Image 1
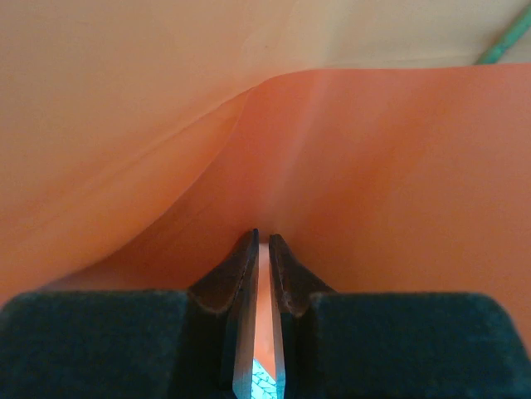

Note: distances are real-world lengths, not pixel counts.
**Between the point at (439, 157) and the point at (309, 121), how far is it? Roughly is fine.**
approx. 5 centimeters

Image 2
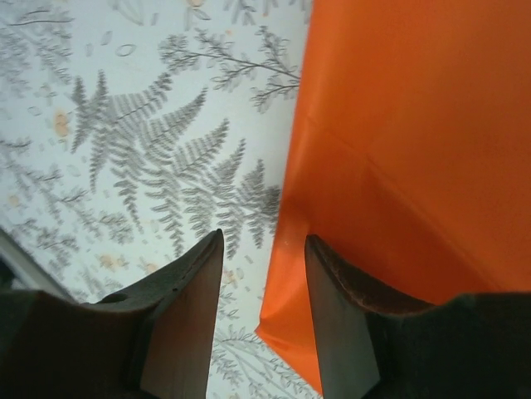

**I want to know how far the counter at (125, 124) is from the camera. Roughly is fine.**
approx. 18 centimeters

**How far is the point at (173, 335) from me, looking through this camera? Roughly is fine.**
approx. 7 centimeters

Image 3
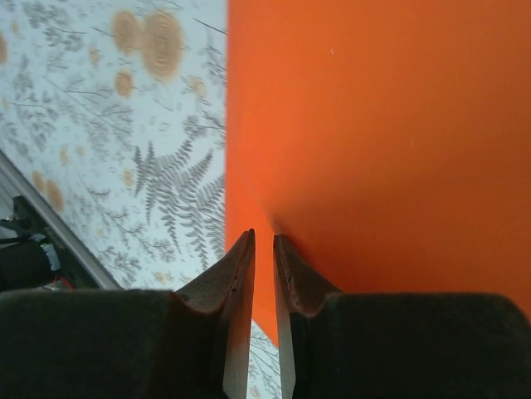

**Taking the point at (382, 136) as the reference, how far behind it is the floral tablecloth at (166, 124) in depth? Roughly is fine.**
approx. 9 centimeters

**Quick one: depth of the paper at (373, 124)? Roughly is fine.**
approx. 15 centimeters

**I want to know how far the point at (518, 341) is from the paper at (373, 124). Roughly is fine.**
approx. 14 centimeters

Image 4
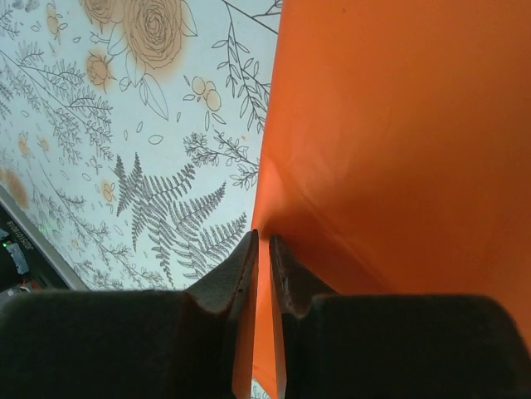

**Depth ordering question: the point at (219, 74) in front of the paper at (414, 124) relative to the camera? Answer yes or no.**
no

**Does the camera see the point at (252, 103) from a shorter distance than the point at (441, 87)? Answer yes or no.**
no

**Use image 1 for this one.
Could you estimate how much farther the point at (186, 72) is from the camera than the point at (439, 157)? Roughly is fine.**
approx. 2 centimeters

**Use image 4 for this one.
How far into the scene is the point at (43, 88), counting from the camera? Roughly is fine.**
approx. 23 centimeters

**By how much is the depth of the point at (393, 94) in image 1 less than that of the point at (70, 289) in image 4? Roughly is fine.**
21 centimeters

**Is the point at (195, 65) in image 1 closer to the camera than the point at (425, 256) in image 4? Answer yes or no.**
no

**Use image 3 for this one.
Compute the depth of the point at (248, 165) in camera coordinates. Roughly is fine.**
approx. 20 centimeters

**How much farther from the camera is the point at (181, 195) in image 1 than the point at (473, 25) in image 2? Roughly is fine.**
6 centimeters

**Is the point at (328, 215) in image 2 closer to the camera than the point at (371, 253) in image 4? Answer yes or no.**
no

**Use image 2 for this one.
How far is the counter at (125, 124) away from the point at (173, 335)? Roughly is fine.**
approx. 15 centimeters

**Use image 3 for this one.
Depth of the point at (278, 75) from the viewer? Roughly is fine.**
approx. 18 centimeters

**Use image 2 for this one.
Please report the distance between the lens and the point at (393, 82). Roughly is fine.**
approx. 12 centimeters

